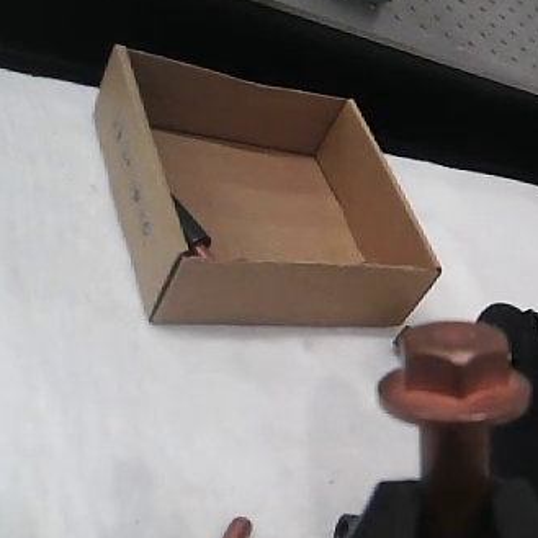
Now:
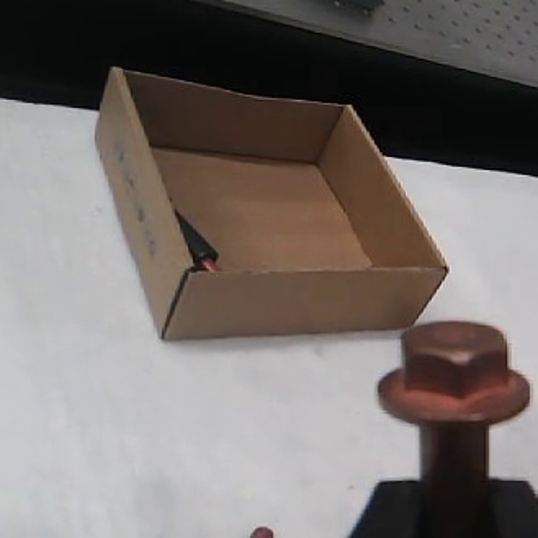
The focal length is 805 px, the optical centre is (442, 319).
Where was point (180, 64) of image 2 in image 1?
[184, 47]
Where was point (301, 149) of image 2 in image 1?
[300, 141]
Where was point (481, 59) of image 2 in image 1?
[485, 63]
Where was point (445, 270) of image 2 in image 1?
[438, 271]
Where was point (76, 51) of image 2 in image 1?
[79, 26]
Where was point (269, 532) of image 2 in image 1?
[247, 522]
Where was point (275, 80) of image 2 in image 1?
[278, 70]
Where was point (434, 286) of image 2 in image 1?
[426, 286]
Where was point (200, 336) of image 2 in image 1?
[189, 321]
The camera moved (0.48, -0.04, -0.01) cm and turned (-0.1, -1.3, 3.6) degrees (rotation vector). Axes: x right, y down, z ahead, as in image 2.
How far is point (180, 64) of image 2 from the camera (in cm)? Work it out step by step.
In image 1: (184, 47)
Lens distortion: small
Corrected for the turn = (184, 47) rotated by (0.1, 1.3, -3.6) degrees = (187, 63)
Parallax in x = 187 - 180 = 7 px, too small to triangulate
Depth by eye ≈ 53.4 cm
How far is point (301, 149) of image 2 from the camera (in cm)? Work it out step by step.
In image 1: (300, 141)
Lens distortion: small
Corrected for the turn = (300, 141) rotated by (0.1, 1.3, -3.6) degrees = (308, 149)
Parallax in x = 308 - 301 = 7 px, too small to triangulate
Depth by eye ≈ 52.5 cm
